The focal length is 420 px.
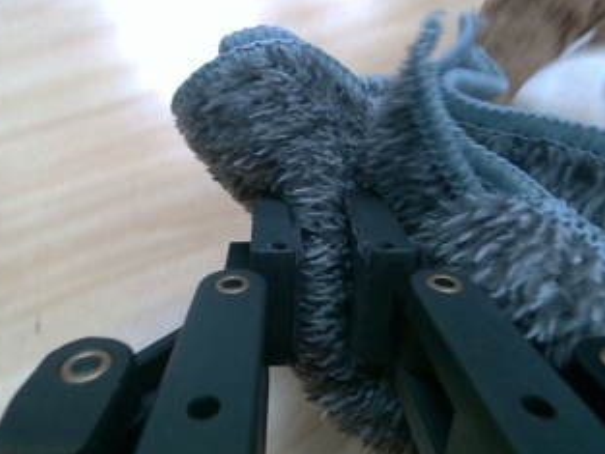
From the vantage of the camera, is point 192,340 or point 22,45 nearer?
point 192,340

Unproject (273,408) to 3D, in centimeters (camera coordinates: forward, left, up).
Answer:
(16.7, 1.2, -7.3)

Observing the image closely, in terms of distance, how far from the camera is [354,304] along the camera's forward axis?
9.3 cm

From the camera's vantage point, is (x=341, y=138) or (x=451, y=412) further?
(x=341, y=138)

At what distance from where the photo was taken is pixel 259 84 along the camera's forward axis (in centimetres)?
10.9

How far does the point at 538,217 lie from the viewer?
0.088 meters

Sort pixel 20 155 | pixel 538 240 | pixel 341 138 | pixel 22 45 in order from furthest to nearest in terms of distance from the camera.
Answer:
pixel 22 45, pixel 20 155, pixel 341 138, pixel 538 240

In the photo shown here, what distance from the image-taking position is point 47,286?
18.8cm

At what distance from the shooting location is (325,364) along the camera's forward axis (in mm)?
94

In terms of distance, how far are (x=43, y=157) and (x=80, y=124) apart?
0.029 meters

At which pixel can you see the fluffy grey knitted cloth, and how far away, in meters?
(497, 199), 0.095 meters

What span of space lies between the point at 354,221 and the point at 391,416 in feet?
0.144

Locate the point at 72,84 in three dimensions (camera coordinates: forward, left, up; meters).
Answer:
(0.261, 0.148, 0.092)

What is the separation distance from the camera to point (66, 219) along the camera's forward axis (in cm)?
20.8

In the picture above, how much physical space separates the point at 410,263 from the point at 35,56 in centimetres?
30.3

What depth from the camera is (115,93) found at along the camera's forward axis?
0.259 meters

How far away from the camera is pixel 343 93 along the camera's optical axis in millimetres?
116

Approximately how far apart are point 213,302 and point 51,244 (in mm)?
168
